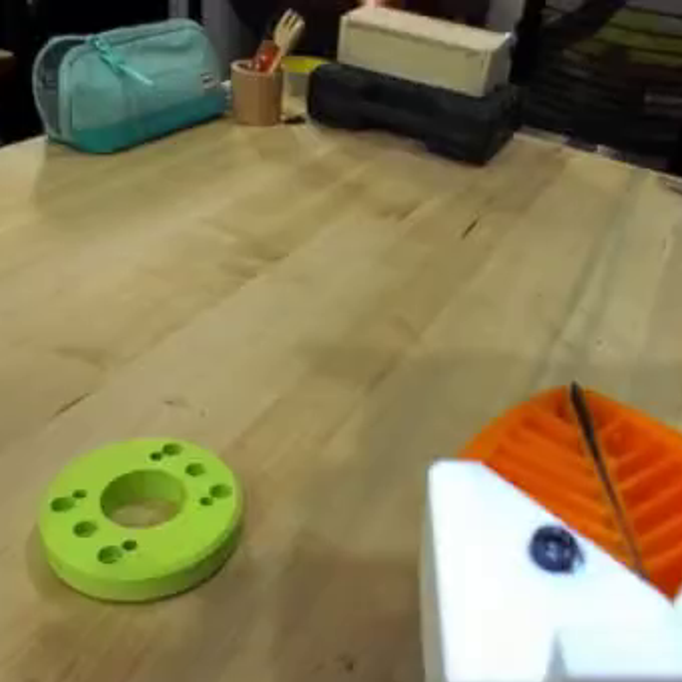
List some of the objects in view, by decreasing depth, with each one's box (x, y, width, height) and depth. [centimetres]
beige box: [337, 6, 175, 90], 86.6 cm
wooden utensil: [257, 10, 48, 62], 84.4 cm
black case: [307, 64, 213, 100], 84.4 cm
wooden cup: [231, 60, 52, 66], 83.1 cm
teal pencil case: [32, 18, 195, 134], 70.6 cm
lime green plastic disc: [38, 439, 205, 163], 35.4 cm

